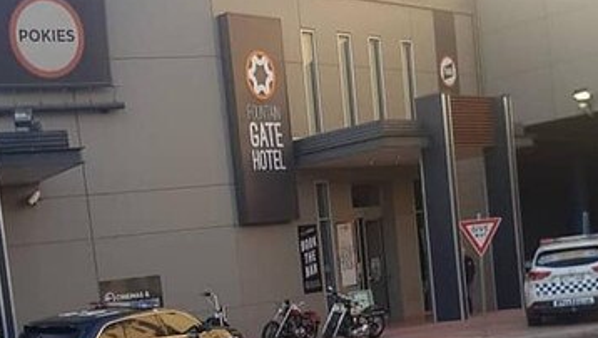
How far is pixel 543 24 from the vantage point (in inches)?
1155

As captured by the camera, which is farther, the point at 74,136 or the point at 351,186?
the point at 351,186

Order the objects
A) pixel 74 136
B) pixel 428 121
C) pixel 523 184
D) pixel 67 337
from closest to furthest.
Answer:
pixel 67 337 → pixel 74 136 → pixel 428 121 → pixel 523 184

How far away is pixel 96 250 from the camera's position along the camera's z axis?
794 inches

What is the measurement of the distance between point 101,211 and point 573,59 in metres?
14.8

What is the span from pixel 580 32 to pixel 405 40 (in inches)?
195

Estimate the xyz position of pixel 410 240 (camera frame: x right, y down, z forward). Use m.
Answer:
(2.90, 1.86, 27.37)

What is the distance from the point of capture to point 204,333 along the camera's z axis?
15301 mm

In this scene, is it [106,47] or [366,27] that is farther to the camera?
[366,27]

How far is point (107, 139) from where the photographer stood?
67.0 ft

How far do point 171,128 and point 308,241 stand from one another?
14.6 ft

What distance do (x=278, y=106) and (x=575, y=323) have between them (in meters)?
7.80

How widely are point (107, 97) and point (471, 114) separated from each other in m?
9.01

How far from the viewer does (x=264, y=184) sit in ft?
73.5

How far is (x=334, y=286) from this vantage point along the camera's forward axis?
24262mm

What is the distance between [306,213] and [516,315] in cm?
569

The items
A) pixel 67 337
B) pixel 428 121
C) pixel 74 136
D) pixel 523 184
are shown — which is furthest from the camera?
pixel 523 184

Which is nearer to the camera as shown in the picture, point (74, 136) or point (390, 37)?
point (74, 136)

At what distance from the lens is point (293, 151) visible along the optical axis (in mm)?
23303

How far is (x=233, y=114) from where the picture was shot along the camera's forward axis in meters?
21.9

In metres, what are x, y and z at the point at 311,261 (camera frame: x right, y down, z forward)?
(0.28, 2.11, 23.50)

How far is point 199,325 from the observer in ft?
50.5

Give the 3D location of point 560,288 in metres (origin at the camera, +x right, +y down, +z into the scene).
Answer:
(5.23, 2.40, 21.21)
